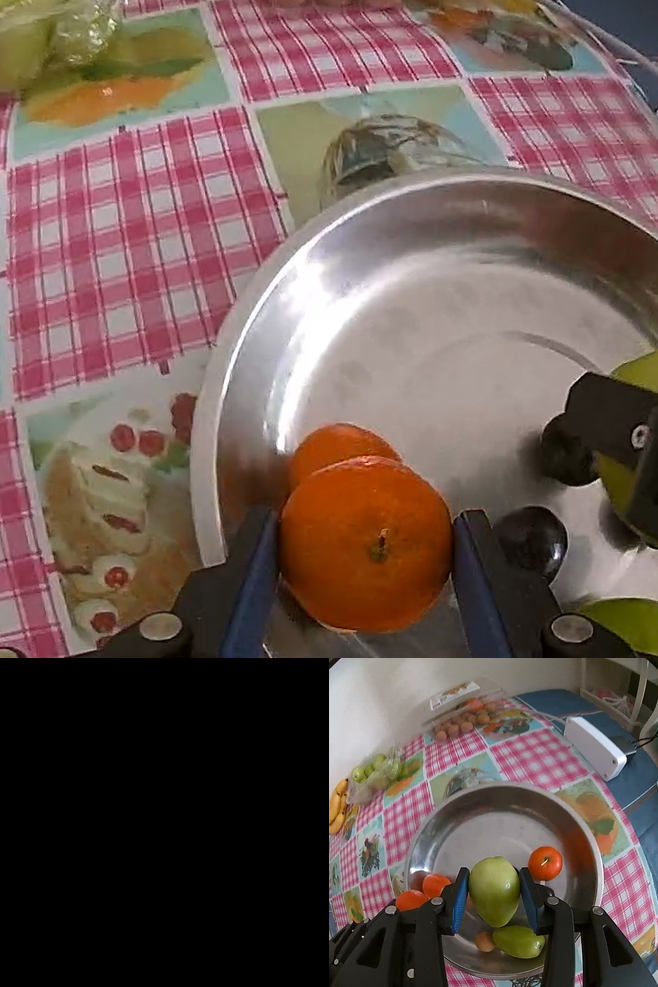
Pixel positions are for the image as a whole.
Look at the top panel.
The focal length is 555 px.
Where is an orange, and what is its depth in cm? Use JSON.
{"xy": [365, 555], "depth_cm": 10.4}
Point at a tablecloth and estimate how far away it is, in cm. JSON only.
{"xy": [133, 211], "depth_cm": 21.3}
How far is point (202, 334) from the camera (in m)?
0.199
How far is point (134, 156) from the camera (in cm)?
22.4
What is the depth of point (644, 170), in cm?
26.9
